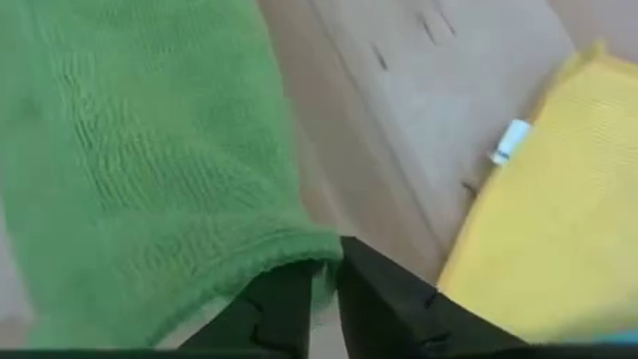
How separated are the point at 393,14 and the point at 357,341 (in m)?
0.183

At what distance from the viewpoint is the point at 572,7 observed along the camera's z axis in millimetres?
225

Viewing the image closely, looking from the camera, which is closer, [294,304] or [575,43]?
[294,304]

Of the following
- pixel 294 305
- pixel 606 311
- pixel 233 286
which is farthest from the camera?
pixel 606 311

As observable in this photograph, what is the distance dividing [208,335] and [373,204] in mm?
172

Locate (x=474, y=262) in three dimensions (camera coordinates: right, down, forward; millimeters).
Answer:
(70, 37, 215)

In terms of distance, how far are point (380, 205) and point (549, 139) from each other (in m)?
0.080

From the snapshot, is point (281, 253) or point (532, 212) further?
point (532, 212)

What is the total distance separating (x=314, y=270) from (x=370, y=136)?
14.9 cm

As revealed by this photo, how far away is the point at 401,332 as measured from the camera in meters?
0.068

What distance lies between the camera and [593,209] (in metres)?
0.213

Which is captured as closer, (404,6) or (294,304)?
(294,304)

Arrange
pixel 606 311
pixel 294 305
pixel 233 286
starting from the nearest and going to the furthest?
1. pixel 294 305
2. pixel 233 286
3. pixel 606 311

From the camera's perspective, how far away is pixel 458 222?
0.223m

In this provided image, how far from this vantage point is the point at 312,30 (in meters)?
0.233

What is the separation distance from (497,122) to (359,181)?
0.071 metres

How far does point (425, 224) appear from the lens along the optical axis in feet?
0.735

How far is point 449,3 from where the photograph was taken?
0.229 m

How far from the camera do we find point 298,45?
233mm

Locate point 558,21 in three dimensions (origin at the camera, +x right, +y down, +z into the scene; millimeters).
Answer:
(113, -75, 225)

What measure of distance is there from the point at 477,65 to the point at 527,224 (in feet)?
0.255

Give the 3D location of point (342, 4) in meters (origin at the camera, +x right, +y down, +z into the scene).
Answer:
(0.011, -0.089, 0.233)

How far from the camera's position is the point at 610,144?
21.2 cm
